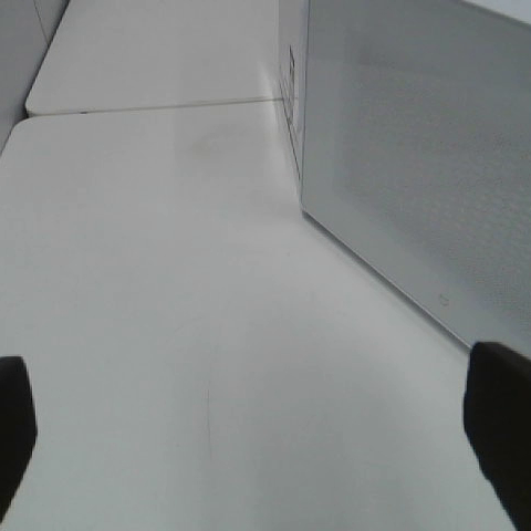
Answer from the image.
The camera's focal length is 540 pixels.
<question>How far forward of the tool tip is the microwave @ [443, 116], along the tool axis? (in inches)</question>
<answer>Close to 10.1 inches.</answer>
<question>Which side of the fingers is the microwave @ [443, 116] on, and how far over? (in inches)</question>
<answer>It's 5.2 inches right.</answer>
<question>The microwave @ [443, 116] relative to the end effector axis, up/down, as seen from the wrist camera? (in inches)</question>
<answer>Jog 0.9 inches up.</answer>
